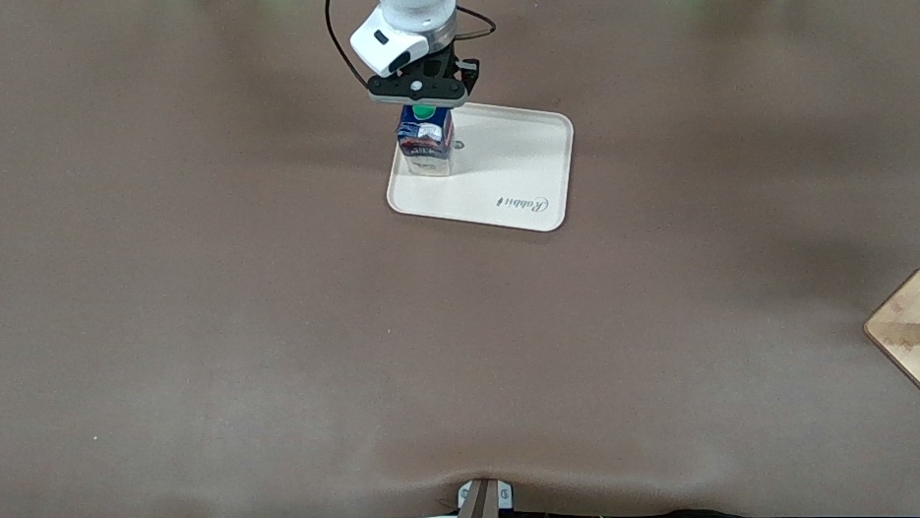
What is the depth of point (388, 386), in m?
1.016
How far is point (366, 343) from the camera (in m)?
1.041
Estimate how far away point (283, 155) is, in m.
1.155
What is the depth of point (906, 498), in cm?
94.3
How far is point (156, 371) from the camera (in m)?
1.027
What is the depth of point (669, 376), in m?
1.008
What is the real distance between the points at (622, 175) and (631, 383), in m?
0.345
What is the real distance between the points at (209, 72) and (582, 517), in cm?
99.3
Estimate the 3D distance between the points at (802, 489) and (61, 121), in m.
1.381
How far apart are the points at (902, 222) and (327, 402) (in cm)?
99.2
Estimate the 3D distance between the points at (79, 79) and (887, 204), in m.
1.468
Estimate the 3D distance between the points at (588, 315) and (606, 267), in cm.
8.6
